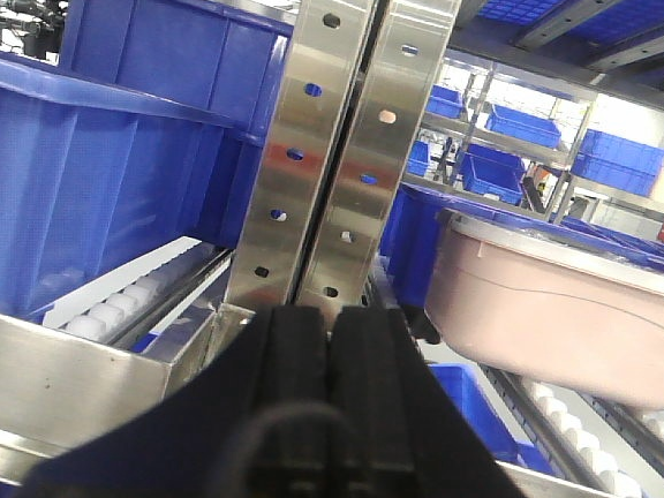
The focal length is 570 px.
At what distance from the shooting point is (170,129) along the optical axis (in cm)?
53.7

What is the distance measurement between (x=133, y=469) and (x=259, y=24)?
2.727 ft

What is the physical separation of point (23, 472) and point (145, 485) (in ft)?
1.194

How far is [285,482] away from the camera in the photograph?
0.234ft

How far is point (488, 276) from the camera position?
54.6 centimetres

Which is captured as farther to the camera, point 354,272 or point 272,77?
point 272,77

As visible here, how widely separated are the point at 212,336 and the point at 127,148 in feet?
0.544

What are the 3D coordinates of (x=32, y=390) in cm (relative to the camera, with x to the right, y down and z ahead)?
(-19.0, 9.0, 36.4)

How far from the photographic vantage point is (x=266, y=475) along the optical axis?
2.80 inches

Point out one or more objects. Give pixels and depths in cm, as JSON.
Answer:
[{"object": "paired perforated uprights", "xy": [368, 140], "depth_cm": 43.9}]

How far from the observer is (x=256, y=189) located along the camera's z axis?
0.450 meters

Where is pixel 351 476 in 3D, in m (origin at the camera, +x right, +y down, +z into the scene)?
(0.002, 0.028, 0.072)

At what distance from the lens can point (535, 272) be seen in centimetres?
55.3

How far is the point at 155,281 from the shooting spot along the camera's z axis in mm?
578

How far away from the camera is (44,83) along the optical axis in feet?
1.013

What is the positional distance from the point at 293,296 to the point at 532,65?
29.24 inches

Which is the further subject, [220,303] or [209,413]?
[220,303]

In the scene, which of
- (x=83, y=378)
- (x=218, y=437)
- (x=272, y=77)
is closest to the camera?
(x=218, y=437)
